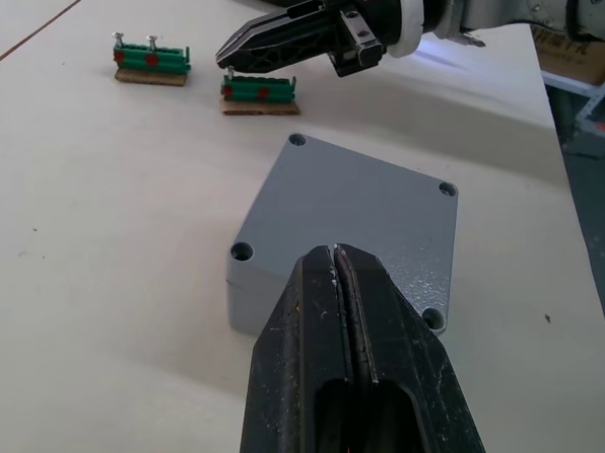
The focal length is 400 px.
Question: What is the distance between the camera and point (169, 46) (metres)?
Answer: 0.295 metres.

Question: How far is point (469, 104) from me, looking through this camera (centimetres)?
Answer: 31.4 centimetres.

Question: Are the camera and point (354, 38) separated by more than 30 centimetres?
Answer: No.

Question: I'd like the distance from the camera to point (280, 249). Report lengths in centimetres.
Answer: 13.5 centimetres.

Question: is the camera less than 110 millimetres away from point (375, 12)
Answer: No.

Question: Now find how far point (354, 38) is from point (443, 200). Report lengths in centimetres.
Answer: 10.8 centimetres.

